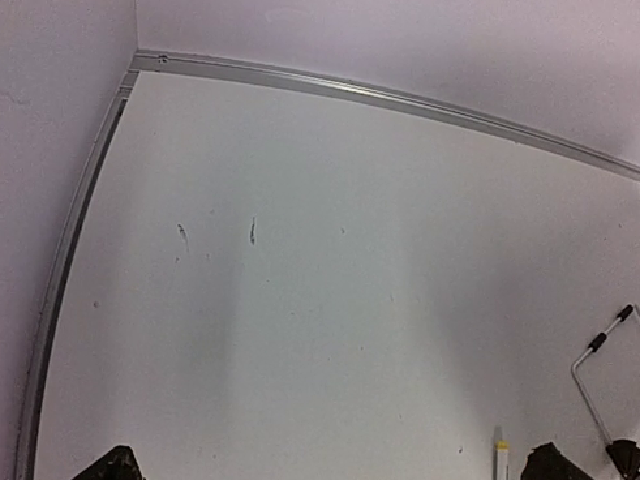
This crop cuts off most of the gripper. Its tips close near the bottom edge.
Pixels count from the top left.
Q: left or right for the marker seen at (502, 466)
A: Hmm, right.
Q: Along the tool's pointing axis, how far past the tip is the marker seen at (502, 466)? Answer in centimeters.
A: The marker seen at (502, 466) is 16.5 cm ahead.
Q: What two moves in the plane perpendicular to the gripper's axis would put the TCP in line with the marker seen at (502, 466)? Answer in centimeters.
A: Move the gripper 14.5 cm right and 23.3 cm down.
